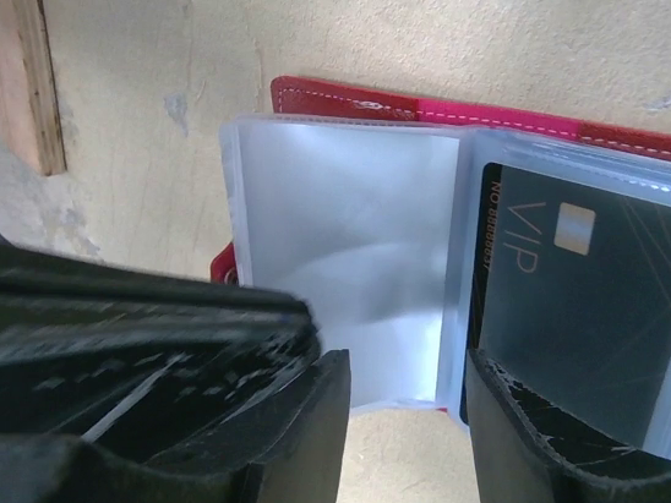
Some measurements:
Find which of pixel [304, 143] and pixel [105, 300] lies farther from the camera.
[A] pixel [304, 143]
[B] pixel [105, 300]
A
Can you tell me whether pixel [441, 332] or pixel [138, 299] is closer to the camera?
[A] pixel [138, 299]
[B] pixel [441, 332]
A
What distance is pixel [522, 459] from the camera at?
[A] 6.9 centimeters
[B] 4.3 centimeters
A
